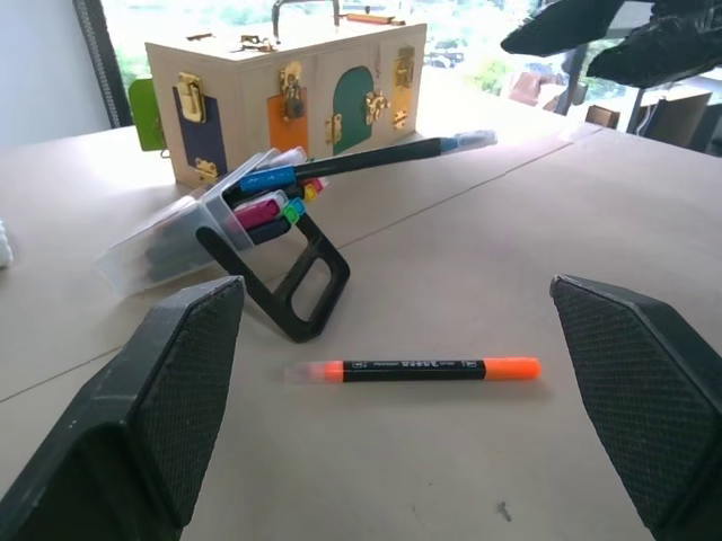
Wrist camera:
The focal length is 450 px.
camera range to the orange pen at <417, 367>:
246 millimeters
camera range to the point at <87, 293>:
296 millimeters
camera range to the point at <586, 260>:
349 millimeters
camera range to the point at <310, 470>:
203 millimeters
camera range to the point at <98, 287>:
303 millimeters
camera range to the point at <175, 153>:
426 millimeters
